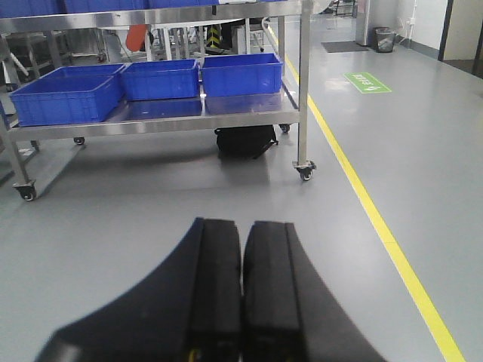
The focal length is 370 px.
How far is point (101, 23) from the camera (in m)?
1.543
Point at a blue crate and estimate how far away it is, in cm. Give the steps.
Pixel: (250, 73)
Endpoints: (202, 77), (281, 72)
Apparent size = √((281 - 202)² + (77 - 72)²) = 79 px
Physical size ≈ 43.2 cm
Distance from the camera = focal length · physical size / apparent size = 370 · 43.2 / 79 = 202.3 cm
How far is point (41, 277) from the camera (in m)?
1.397
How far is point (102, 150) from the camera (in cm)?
242.5
